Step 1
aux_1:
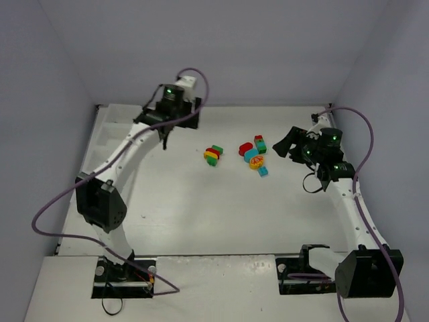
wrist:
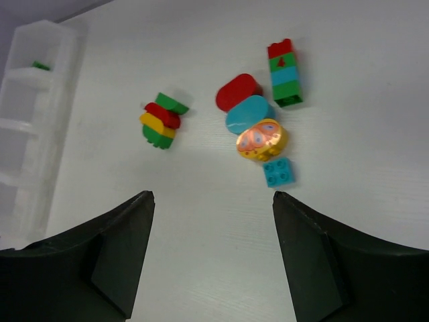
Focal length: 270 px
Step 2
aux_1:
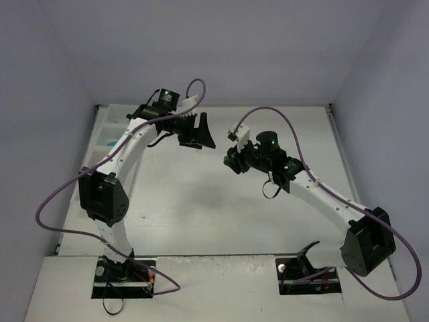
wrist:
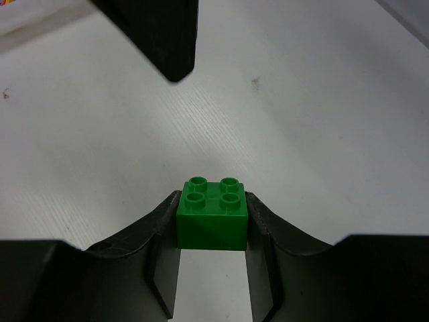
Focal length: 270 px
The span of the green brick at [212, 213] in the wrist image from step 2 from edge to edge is 3.1 cm.
